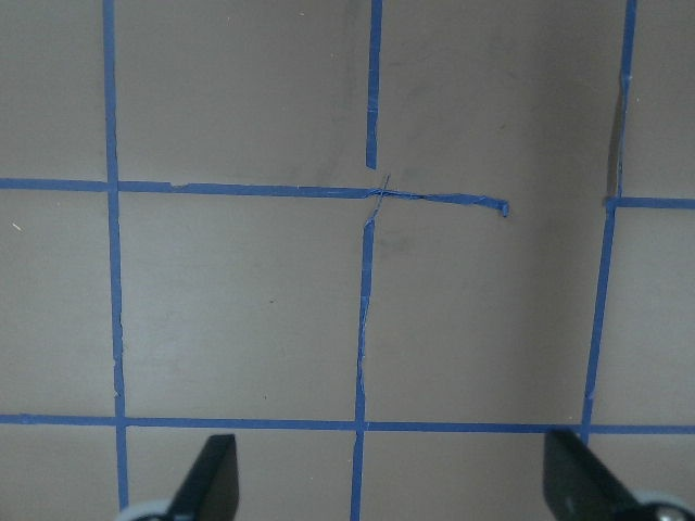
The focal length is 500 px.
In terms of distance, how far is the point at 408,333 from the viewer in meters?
0.510

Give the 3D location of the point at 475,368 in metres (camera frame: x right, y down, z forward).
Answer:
(0.129, 0.109, 0.517)

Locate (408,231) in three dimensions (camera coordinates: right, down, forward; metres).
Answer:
(0.058, -0.030, 0.493)

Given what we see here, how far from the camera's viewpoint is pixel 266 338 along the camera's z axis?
50.7 cm

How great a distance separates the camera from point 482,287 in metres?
0.504

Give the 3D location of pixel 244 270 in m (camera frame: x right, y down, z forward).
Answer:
(-0.102, 0.008, 0.495)

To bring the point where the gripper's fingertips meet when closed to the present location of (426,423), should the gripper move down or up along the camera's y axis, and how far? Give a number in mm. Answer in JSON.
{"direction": "down", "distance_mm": 111}

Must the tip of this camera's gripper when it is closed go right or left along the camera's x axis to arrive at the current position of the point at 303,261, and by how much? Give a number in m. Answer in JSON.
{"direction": "left", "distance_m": 0.057}

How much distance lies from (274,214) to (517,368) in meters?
0.292

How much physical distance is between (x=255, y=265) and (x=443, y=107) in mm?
235

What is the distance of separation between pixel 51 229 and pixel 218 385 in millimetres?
222

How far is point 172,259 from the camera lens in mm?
491

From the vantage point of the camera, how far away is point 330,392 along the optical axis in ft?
1.697

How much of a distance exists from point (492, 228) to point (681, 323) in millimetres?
223

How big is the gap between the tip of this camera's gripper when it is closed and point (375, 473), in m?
0.408

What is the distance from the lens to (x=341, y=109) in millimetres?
473

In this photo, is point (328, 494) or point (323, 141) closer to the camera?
point (323, 141)

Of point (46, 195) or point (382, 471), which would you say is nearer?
point (46, 195)

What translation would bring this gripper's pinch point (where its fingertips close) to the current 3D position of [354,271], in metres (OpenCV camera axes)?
(-0.007, -0.048, 0.338)

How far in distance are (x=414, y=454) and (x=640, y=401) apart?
244 mm

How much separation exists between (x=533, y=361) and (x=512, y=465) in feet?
0.380

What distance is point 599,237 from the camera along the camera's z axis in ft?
1.636

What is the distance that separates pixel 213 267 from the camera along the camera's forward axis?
49.4 cm

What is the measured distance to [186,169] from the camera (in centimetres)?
47.8
